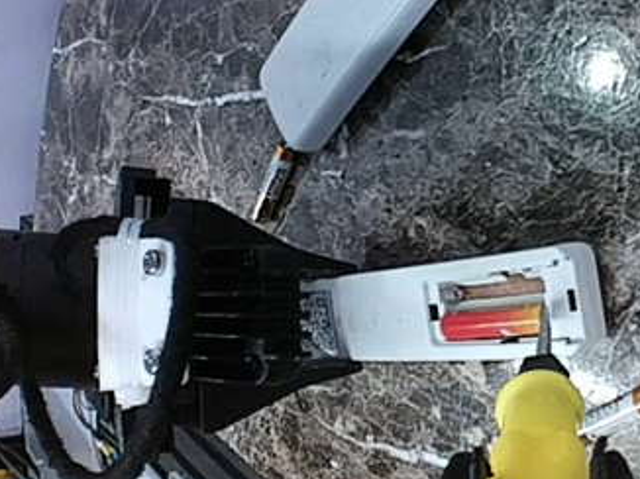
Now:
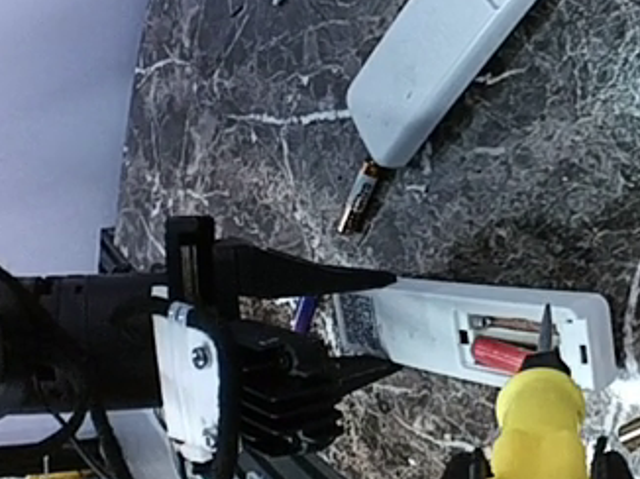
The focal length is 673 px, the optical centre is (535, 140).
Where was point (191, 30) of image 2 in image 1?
[108, 7]
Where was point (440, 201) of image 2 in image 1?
[357, 187]
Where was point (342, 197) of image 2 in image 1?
[256, 183]
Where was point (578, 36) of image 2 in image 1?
[503, 11]
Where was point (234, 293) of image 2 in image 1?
moved
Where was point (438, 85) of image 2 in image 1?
[354, 63]
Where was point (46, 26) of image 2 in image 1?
out of view
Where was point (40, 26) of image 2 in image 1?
out of view
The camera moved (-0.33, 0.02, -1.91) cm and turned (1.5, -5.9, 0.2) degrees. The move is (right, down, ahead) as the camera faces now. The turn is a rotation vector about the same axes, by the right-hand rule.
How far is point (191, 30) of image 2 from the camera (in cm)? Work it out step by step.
Match in image 1: (108, 7)
Lens distortion: too large to triangulate
Depth ≈ 52.9 cm
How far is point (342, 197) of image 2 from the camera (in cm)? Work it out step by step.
Match in image 1: (256, 183)
Lens distortion: too large to triangulate
Depth ≈ 36.0 cm
